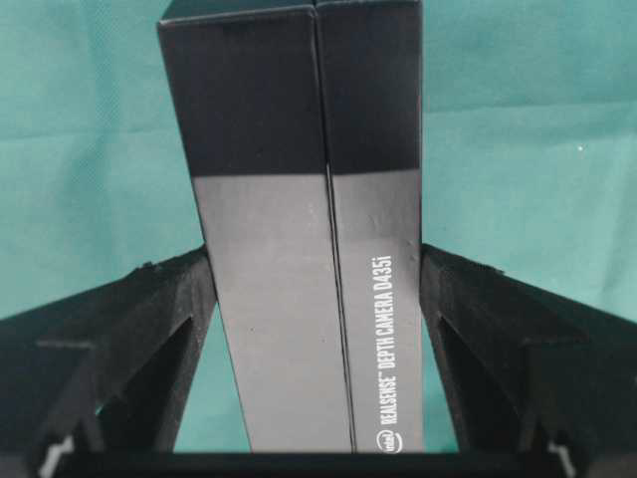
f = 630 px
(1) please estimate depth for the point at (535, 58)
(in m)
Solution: Around 0.29 m.
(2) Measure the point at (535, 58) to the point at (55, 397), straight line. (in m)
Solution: Around 0.27 m, point to point.
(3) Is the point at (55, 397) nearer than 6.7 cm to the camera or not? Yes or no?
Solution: no
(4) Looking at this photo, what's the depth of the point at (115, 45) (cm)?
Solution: Depth: 27 cm.
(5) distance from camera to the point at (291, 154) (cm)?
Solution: Somewhere near 14 cm.
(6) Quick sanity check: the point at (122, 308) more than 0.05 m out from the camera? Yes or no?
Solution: yes
